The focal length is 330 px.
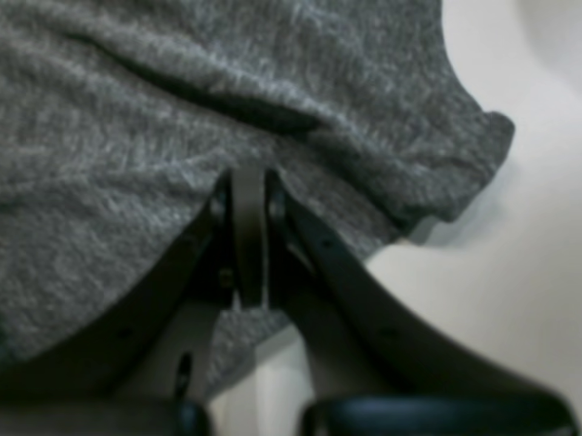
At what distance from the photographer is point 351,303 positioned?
66mm

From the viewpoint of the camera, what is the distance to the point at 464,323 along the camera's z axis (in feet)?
0.48

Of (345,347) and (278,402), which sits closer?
(345,347)

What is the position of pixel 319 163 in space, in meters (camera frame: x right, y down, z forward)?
(0.012, -0.023, 0.143)

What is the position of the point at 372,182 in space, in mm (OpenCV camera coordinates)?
(32, -14, 138)

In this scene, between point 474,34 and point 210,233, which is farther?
point 474,34

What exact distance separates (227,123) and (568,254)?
161 mm

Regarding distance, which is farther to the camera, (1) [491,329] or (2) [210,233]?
(1) [491,329]

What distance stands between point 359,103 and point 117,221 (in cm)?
11.4

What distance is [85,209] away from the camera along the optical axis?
127mm

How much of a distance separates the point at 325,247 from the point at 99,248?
0.09 m

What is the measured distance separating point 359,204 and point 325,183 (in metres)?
0.02

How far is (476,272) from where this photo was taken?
5.94 inches

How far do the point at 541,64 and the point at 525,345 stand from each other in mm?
131

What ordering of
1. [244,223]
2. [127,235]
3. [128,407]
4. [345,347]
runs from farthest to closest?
[127,235] → [244,223] → [345,347] → [128,407]

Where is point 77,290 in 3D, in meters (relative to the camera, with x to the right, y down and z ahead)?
(-0.082, 0.028, 0.120)

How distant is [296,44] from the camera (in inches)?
6.05

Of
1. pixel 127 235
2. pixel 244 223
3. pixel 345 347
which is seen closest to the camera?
pixel 345 347

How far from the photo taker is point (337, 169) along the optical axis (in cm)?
14.2

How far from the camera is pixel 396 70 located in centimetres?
15.7

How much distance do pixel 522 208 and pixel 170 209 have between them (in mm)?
154

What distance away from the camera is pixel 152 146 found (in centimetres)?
13.6

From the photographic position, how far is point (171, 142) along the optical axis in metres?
0.14
